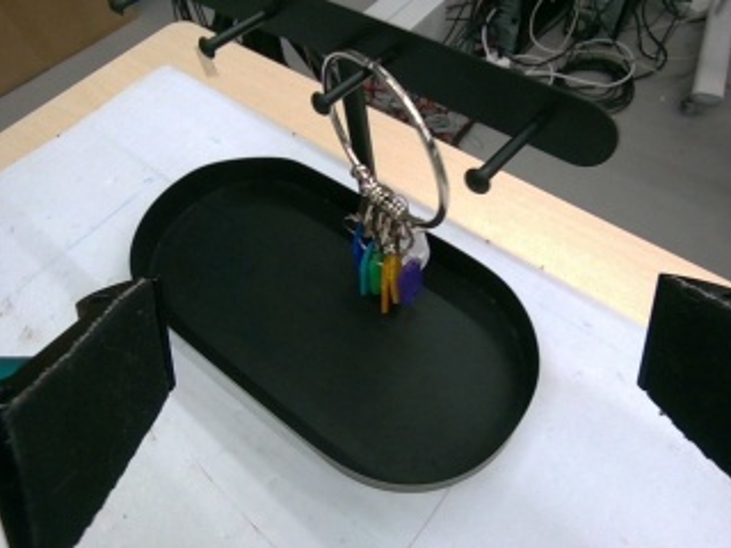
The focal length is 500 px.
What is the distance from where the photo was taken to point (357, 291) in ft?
1.146

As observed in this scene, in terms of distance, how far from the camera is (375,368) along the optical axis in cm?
31.9

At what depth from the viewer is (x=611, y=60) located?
1.416 m

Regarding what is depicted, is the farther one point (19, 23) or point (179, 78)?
point (19, 23)

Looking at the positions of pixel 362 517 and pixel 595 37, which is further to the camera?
pixel 595 37

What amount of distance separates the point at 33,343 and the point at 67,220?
113mm

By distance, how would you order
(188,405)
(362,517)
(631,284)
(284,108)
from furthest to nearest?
(284,108)
(631,284)
(188,405)
(362,517)

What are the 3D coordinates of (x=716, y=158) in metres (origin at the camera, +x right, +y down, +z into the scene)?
(0.867, -0.286, 1.245)

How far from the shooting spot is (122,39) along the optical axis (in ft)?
5.525

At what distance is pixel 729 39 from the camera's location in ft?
4.509

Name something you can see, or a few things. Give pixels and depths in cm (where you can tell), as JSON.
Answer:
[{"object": "black oval tray", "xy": [508, 412], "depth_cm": 29.5}, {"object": "metal ring", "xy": [387, 149]}, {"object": "black stand", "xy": [508, 97], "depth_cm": 17.2}]

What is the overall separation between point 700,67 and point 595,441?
1.434 metres

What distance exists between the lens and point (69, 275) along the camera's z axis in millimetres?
375

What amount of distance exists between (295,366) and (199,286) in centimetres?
9.9

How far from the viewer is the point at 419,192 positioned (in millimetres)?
416

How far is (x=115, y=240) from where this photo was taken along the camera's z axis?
1.280ft

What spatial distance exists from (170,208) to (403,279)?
20.0 cm

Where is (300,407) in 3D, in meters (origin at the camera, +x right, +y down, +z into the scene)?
(-0.041, 0.083, 0.308)
